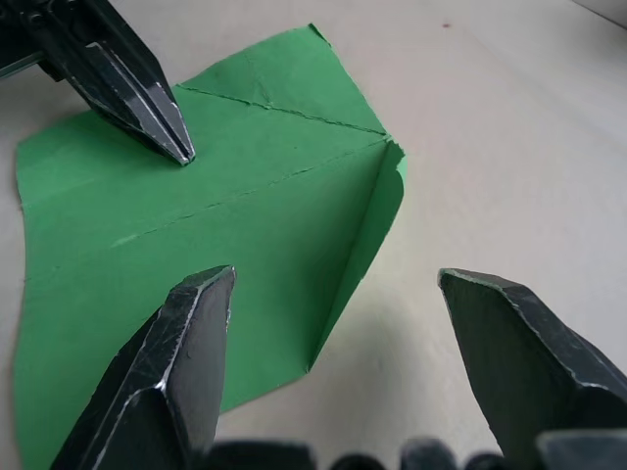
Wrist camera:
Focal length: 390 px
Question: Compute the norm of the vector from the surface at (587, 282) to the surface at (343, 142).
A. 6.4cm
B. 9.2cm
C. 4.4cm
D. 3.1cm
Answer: B.

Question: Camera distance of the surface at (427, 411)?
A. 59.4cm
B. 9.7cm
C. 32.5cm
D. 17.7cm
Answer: B.

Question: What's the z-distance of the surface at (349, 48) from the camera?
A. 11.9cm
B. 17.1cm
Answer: B.

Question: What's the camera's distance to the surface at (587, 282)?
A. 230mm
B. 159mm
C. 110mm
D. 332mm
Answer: C.

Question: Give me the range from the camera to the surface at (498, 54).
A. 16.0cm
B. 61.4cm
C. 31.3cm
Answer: A.

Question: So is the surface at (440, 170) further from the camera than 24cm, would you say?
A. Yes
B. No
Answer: B.

